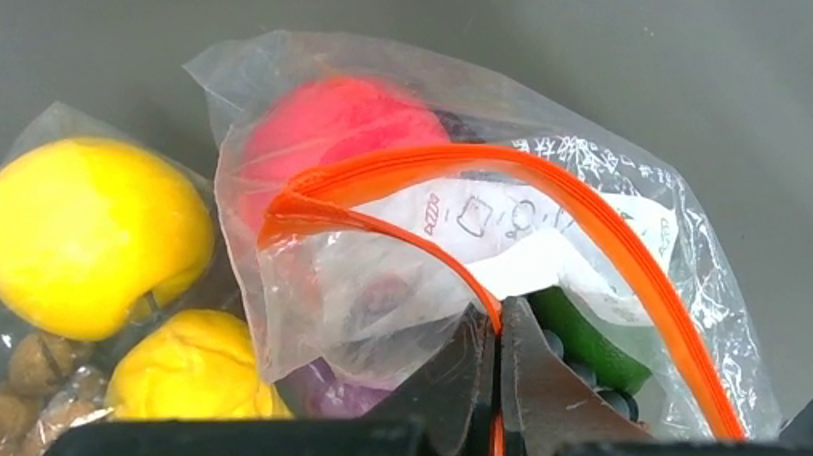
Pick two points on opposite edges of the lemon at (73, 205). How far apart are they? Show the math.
Real size ≈ 6.8 cm
Edge pixels: (37, 147), (135, 305)
Apparent size = √((135 − 37)² + (305 − 147)²) = 186 px
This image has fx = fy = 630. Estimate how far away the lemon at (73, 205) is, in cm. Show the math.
Distance = focal length × real size ÷ apparent size = 630 × 6.8 ÷ 186 = 23.0 cm
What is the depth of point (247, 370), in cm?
24.3
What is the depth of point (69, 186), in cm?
22.3
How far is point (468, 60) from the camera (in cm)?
35.7
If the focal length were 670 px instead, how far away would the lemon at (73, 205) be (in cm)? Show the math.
Distance = focal length × real size ÷ apparent size = 670 × 6.8 ÷ 186 = 24.5 cm
